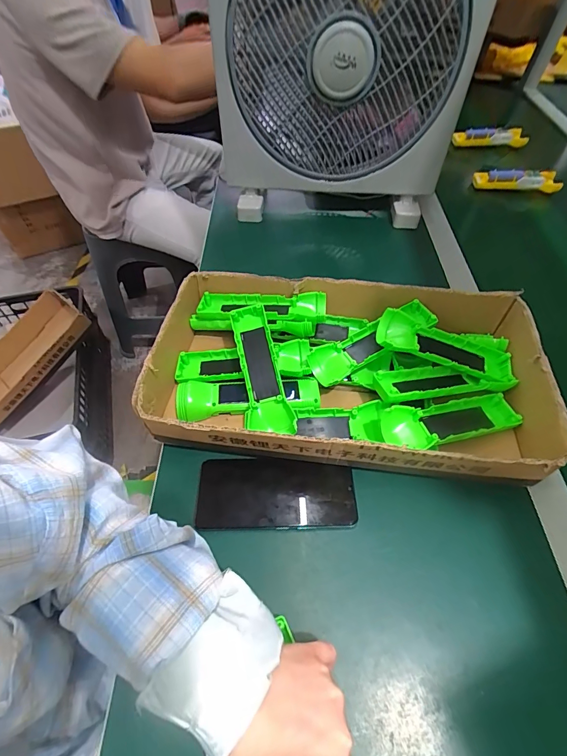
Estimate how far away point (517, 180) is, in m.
0.749
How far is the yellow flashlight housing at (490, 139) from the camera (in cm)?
89.1
